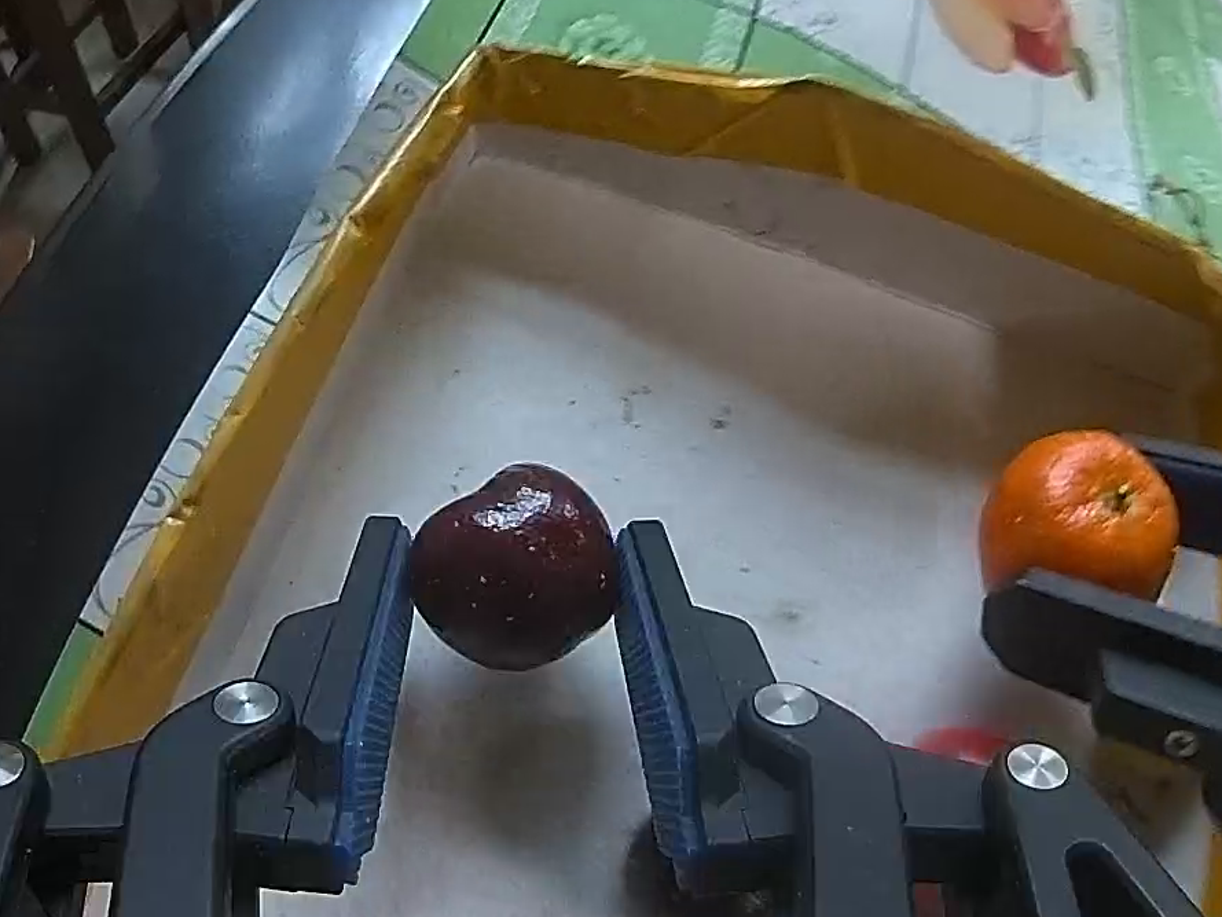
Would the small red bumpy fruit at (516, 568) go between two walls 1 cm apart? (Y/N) N.
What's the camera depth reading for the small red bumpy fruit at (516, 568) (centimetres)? 10.9
